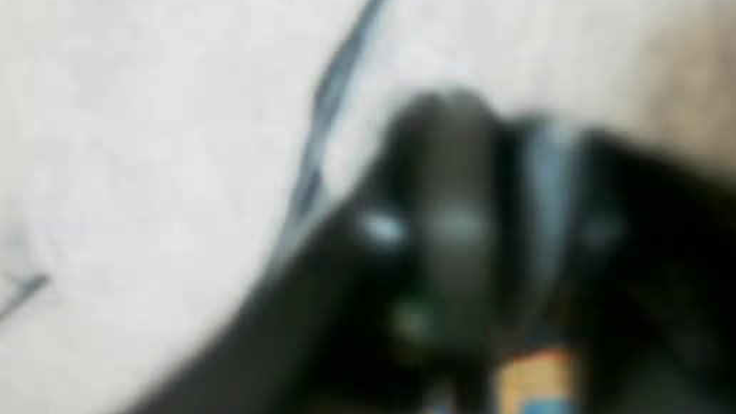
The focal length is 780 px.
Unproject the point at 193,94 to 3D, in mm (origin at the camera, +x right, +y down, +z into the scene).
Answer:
(-38, -25, 187)

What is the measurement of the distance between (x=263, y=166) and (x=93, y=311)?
8.6 cm

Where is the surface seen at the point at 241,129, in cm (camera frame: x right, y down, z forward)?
(-2.6, -1.7, 17.4)

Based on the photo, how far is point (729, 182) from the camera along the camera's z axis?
0.316 feet

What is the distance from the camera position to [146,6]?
19.9 centimetres

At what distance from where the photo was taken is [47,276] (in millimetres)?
248

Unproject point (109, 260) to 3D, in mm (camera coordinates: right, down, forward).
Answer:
(-65, 14, 220)

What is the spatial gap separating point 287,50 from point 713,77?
0.295ft

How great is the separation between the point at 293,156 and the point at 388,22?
0.118 feet

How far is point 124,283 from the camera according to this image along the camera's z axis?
0.215m

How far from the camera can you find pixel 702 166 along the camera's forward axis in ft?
0.325

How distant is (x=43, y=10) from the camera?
0.239 meters

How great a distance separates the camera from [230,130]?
17.7cm

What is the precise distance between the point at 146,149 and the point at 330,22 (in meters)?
0.072

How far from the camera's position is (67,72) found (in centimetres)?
23.0

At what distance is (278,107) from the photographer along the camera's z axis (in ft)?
0.541
